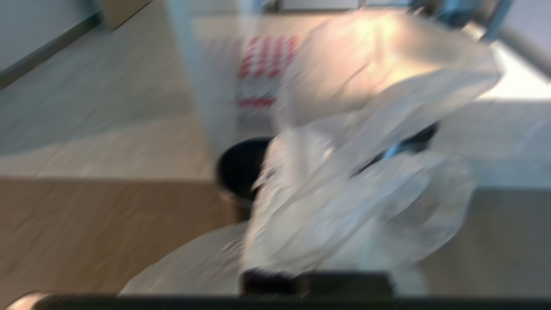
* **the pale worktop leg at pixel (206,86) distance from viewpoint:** 74.8cm
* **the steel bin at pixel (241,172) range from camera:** 69.5cm
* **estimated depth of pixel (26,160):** 105.5cm
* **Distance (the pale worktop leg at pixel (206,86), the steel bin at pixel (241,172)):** 25.6cm
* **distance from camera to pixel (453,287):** 69.6cm
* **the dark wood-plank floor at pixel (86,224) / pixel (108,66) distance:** 113.0cm
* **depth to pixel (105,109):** 129.7cm
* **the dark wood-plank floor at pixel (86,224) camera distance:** 84.7cm
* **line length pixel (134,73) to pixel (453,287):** 170.0cm
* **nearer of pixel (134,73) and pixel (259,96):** Pixel (259,96)
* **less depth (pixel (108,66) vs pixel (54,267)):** Pixel (54,267)
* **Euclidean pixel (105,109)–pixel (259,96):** 75.1cm
